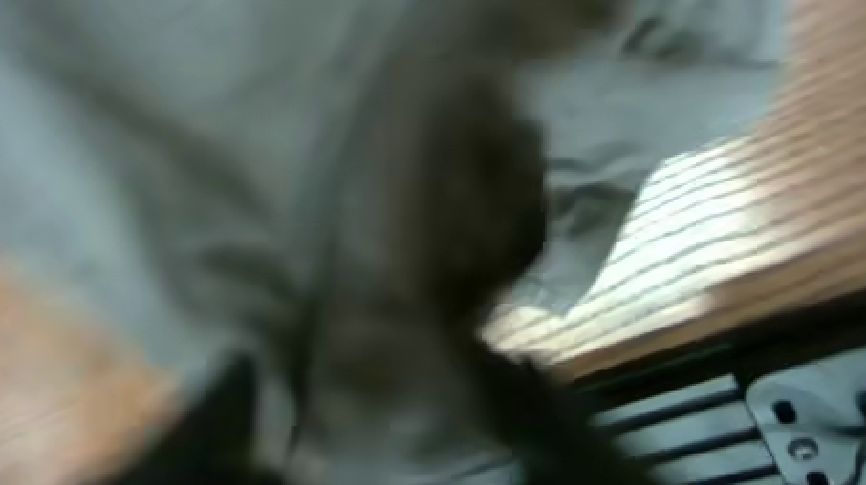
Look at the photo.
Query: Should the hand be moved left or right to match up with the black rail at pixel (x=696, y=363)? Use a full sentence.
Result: With respect to the fingers, the black rail at pixel (x=696, y=363) is located on the right.
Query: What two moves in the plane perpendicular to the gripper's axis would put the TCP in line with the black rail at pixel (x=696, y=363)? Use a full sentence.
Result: The gripper should go 0.108 m to the right and 0.083 m down.
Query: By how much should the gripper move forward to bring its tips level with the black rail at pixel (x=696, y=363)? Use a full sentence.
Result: Ignoring sideways offset, the black rail at pixel (x=696, y=363) is ahead of the fingertips along the approach axis by 0.093 m.
